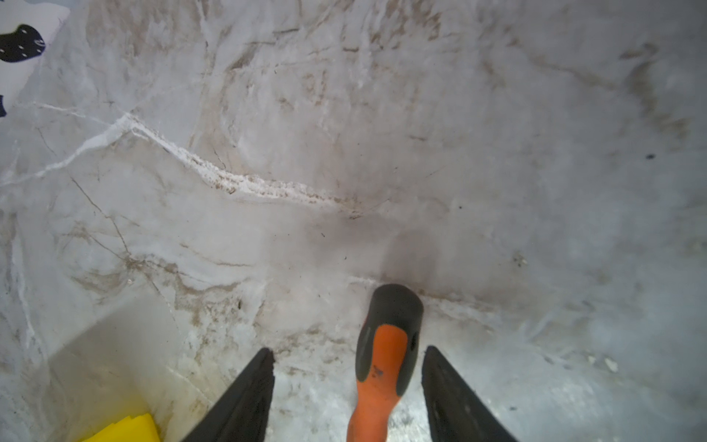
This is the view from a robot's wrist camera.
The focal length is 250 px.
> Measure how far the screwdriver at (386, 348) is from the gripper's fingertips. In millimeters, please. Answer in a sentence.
The gap from the gripper tips to the screwdriver at (386, 348) is around 15 mm.
